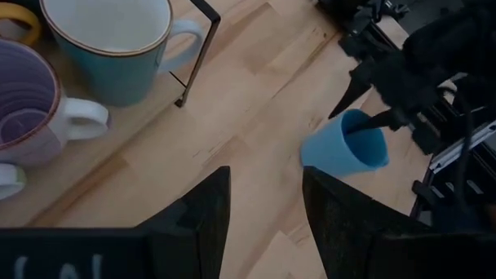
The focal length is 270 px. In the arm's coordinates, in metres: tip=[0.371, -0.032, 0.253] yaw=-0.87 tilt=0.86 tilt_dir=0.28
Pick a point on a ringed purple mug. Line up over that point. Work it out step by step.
Ringed purple mug: at (29, 110)
Where the gripper would land: (167, 226)
Error right in the image ≈ -0.151 m
Error up in the image ≈ 0.093 m
Image right, in the arm's axes = (cos(yaw), sin(yaw)) = (cos(-0.87), sin(-0.87)) = (0.645, -0.764)
Image up, in the arm's axes = (-sin(yaw), cos(yaw)) = (0.764, 0.645)
Move = error right * image right + error up * image up = -0.151 * (0.645, -0.764) + 0.093 * (0.764, 0.645) = (-0.026, 0.175) m
Target = tip + move = (0.371, -0.032) + (-0.026, 0.175) = (0.345, 0.143) m
Length of the move = sqrt((-0.026)^2 + 0.175^2) = 0.177 m
Lined up to begin with (within 0.02 m)? 0.177 >= 0.02, so no
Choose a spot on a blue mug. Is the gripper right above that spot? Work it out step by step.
Blue mug: at (343, 153)
Where the gripper would land: (167, 226)
Error right in the image ≈ 0.192 m
Error up in the image ≈ 0.087 m
Image right, in the arm's axes = (cos(yaw), sin(yaw)) = (cos(-0.87), sin(-0.87)) = (0.645, -0.764)
Image up, in the arm's axes = (-sin(yaw), cos(yaw)) = (0.764, 0.645)
Move = error right * image right + error up * image up = 0.192 * (0.645, -0.764) + 0.087 * (0.764, 0.645) = (0.190, -0.091) m
Target = tip + move = (0.371, -0.032) + (0.190, -0.091) = (0.561, -0.123) m
Length of the move = sqrt(0.190^2 + (-0.091)^2) = 0.211 m
Lined up (within 0.02 m)? 0.211 >= 0.02, so no
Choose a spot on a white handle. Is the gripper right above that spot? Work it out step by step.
White handle: at (82, 108)
Where the gripper would land: (167, 226)
Error right in the image ≈ -0.096 m
Error up in the image ≈ 0.075 m
Image right, in the arm's axes = (cos(yaw), sin(yaw)) = (cos(-0.87), sin(-0.87)) = (0.645, -0.764)
Image up, in the arm's axes = (-sin(yaw), cos(yaw)) = (0.764, 0.645)
Move = error right * image right + error up * image up = -0.096 * (0.645, -0.764) + 0.075 * (0.764, 0.645) = (-0.005, 0.122) m
Target = tip + move = (0.371, -0.032) + (-0.005, 0.122) = (0.366, 0.090) m
Length of the move = sqrt((-0.005)^2 + 0.122^2) = 0.122 m
Lined up (within 0.02 m)? 0.122 >= 0.02, so no
